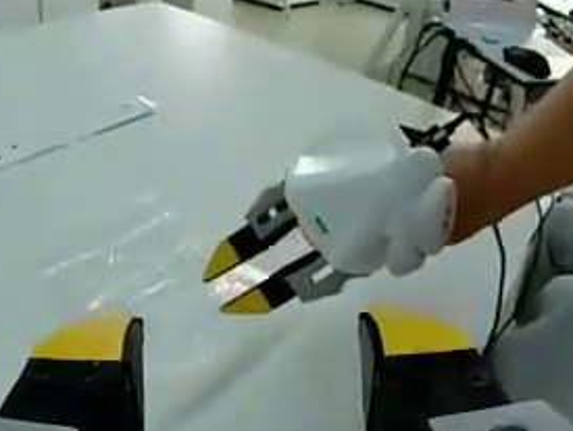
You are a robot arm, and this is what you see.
What is the distance between the camera and the surface at 51,57, in mm? Roughly is fine.
809 millimetres
Is the surface at 171,186 less than 1000 millimetres away from where the picture was taken?
yes
i need the depth for the surface at 1,55
Use mm. Roughly is fine.
783 millimetres
The surface at 290,92 — depth, in mm? Roughly is fine.
800 millimetres
How much distance separates the camera from the surface at 517,215, in mm? Roughly is fine.
579 millimetres
Give me the range from the camera to the surface at 69,348. Use mm. Roughly is fine.
91 millimetres
What is the true 3D distance from the surface at 517,215 to the surface at 290,92, in mm? Roughly is fine.
463 millimetres
